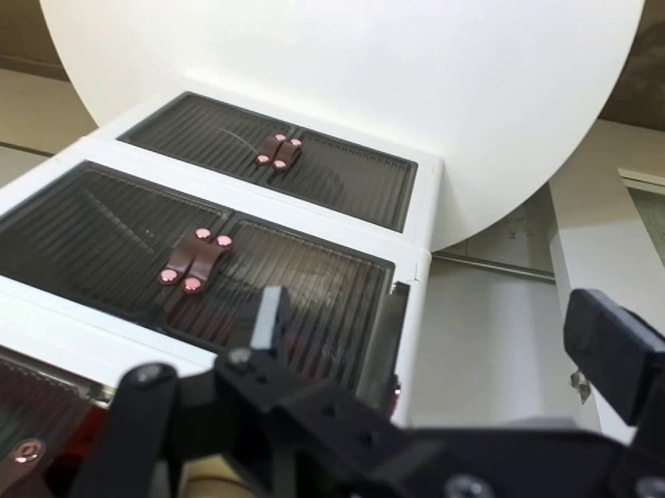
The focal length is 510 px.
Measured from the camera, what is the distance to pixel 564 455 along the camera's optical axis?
9.1cm

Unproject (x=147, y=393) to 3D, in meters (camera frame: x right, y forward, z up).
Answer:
(-0.037, 0.101, -0.029)

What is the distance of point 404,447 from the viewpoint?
8.3 centimetres

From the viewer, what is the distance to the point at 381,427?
8.8 cm

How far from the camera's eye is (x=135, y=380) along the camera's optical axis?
0.103 metres

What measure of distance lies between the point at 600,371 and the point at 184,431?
0.111m

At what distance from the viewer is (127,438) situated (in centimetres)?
8.9

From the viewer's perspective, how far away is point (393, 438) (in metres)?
0.086

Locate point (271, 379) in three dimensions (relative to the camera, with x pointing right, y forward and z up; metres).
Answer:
(-0.013, 0.108, -0.028)

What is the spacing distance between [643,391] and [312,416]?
89 mm

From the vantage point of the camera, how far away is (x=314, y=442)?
8.7cm

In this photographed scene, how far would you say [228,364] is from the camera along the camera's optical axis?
0.369 feet

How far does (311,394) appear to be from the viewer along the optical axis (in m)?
0.096

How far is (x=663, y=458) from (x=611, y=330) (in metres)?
0.064

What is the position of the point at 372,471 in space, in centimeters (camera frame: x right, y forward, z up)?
(0.6, 7.9, -3.4)
